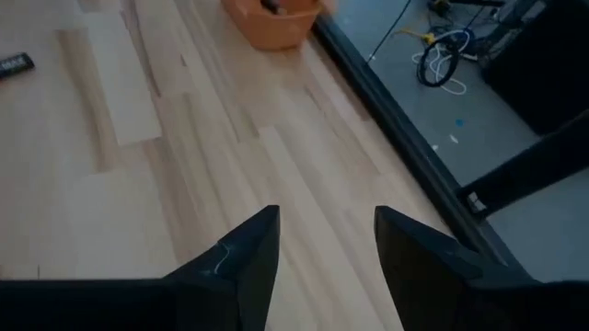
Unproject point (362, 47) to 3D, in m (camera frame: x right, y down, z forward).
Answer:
(0.422, -0.786, 1.949)

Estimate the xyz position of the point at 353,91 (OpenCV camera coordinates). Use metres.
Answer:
(0.078, -0.105, 0.415)

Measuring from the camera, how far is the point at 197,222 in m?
0.269

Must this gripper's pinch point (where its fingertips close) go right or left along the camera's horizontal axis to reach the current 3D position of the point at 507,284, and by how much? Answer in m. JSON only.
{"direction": "right", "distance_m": 0.027}

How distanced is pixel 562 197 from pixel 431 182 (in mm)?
1938

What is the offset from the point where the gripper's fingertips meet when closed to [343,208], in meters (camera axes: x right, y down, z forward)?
(0.038, 0.025, 0.208)

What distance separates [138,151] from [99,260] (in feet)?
0.344

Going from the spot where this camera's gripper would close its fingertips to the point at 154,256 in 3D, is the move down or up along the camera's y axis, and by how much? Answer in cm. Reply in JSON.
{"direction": "down", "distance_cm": 5.5}

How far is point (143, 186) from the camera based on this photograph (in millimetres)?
273

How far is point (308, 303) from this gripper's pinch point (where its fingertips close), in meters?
0.181

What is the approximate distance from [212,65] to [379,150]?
0.764ft

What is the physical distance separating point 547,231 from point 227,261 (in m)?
1.998

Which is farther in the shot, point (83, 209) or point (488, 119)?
point (488, 119)

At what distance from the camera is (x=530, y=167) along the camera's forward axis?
101.9cm

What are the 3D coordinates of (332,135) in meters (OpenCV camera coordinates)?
(0.043, -0.039, 0.364)

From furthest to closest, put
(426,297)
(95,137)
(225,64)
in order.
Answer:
(225,64) > (95,137) > (426,297)

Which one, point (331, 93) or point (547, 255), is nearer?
point (331, 93)

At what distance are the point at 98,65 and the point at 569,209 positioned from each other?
2232 mm

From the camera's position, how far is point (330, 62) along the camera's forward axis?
0.433 metres

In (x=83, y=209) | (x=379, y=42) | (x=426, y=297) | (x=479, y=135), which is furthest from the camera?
(x=379, y=42)

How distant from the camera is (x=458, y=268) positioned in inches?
2.42

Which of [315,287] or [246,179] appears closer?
[315,287]

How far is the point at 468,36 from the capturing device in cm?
211.4

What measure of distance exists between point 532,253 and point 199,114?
1.740 metres

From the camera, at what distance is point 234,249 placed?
71 mm

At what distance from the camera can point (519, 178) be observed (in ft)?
3.485

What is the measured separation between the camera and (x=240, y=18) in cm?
39.7
